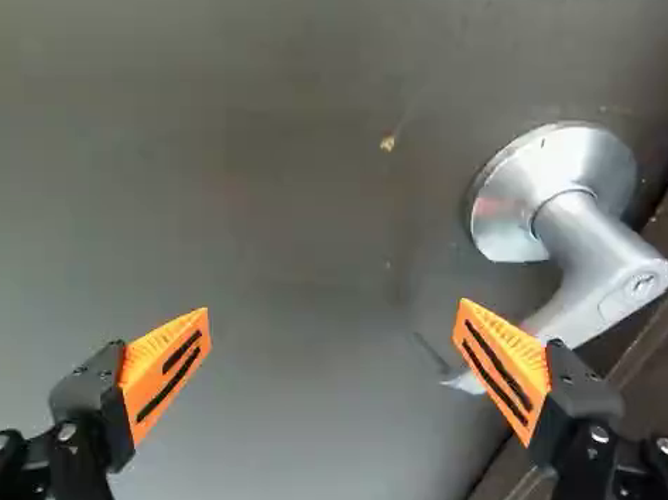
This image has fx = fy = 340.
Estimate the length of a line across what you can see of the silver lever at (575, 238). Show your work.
Real span ≈ 9.0 cm
Endpoints: (520, 139), (621, 320)
Span in pixels = √((621 − 520)² + (320 − 139)²) = 207 px
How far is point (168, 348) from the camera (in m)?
0.144
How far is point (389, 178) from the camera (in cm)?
17.5
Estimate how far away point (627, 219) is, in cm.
19.1
